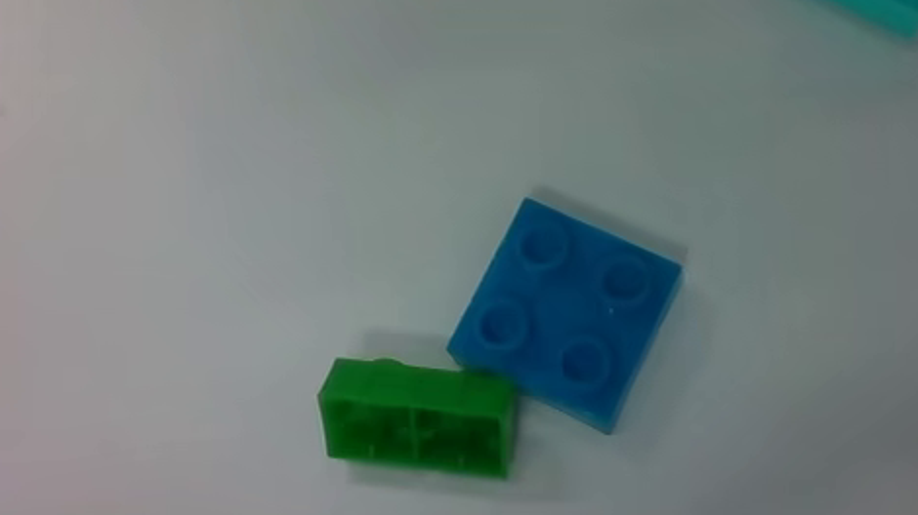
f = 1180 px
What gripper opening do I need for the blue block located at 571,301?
3 cm.
